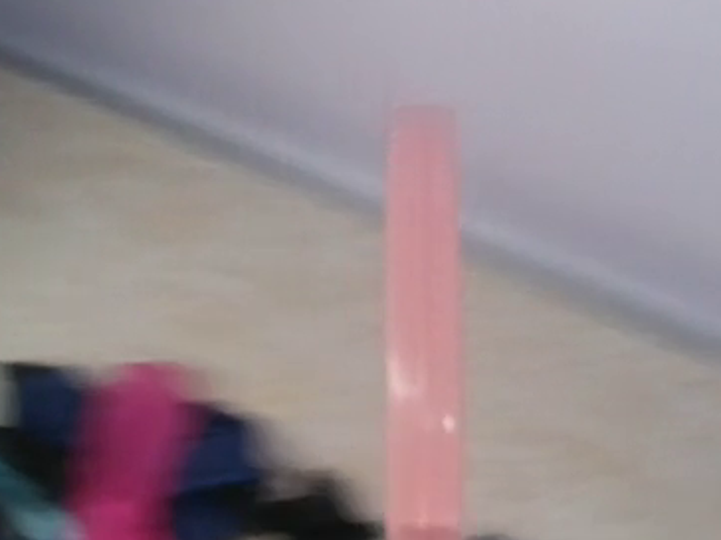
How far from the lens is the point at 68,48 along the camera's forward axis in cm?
59.7

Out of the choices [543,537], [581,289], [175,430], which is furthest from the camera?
[581,289]

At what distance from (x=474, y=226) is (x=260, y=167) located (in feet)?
0.42

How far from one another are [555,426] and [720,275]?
14.4 centimetres

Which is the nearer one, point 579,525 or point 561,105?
point 579,525

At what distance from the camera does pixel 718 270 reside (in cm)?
55.2

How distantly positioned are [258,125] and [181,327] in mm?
157

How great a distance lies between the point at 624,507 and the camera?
1.542 ft

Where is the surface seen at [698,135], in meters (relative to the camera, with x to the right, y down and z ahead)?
(0.175, -0.069, 0.502)

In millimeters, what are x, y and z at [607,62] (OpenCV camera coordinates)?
(124, -104, 492)

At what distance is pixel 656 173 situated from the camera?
20.64 inches

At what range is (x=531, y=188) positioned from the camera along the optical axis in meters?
0.56

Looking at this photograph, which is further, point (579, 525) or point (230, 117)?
point (230, 117)

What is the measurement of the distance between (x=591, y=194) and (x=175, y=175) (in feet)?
0.76

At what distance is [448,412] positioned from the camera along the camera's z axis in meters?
0.12

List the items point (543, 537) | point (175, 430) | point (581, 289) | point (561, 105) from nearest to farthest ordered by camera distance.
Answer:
point (175, 430) → point (543, 537) → point (561, 105) → point (581, 289)

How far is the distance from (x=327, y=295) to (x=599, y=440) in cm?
15.6

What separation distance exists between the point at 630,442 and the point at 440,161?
1.308 feet

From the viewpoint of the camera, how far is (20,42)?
0.61 m

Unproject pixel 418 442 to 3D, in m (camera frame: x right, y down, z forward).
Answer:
(0.007, 0.021, 0.121)

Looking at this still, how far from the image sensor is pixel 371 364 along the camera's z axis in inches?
19.52

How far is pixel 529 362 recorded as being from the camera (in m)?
0.52

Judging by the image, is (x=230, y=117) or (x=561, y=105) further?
(x=230, y=117)
